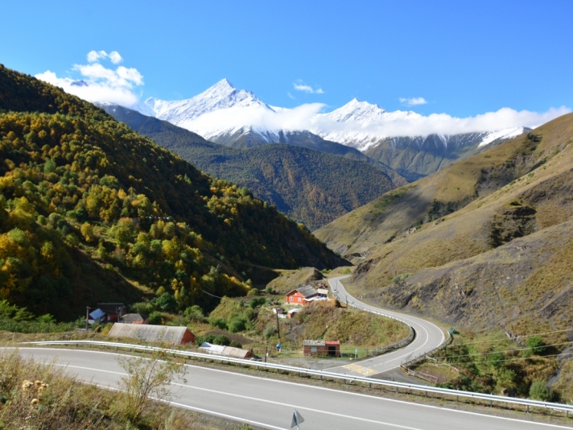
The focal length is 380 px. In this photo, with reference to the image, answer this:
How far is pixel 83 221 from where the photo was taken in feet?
203

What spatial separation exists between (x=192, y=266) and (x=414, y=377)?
150 ft

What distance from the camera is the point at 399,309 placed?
47288 mm

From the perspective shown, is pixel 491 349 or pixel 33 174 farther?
pixel 33 174

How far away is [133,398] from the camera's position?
382 inches

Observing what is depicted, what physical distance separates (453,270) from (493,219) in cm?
2063

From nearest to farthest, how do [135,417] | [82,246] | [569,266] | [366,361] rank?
1. [135,417]
2. [366,361]
3. [569,266]
4. [82,246]

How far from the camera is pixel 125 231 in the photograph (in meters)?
58.4

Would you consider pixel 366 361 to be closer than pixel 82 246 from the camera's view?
Yes

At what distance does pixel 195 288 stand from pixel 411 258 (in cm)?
3411

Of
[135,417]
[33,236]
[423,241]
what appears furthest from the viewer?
[423,241]

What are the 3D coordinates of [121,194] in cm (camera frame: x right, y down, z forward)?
(-2967, -369, 7006)

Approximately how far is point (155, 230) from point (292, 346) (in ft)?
118

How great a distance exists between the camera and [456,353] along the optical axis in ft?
101

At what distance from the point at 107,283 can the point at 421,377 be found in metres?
40.1

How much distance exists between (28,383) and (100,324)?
111 ft

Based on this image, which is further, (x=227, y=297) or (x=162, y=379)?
(x=227, y=297)

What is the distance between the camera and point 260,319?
50.5 metres

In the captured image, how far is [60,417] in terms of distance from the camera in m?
7.84

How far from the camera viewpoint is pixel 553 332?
100ft

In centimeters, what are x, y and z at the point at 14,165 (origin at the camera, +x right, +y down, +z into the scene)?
(-4696, -855, 6778)

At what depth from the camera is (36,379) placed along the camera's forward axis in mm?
8639

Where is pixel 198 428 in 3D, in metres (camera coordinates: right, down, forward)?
(-2.62, 6.38, 11.50)
